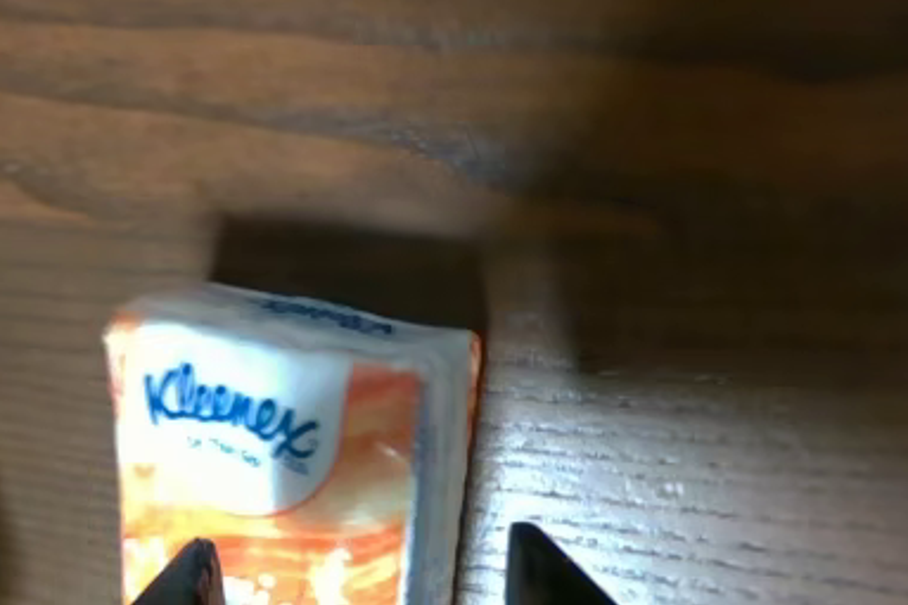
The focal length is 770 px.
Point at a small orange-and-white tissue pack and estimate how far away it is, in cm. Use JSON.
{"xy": [292, 399], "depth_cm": 10.4}
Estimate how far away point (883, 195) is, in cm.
9.6
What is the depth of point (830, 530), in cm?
10.7
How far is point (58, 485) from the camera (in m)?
0.166
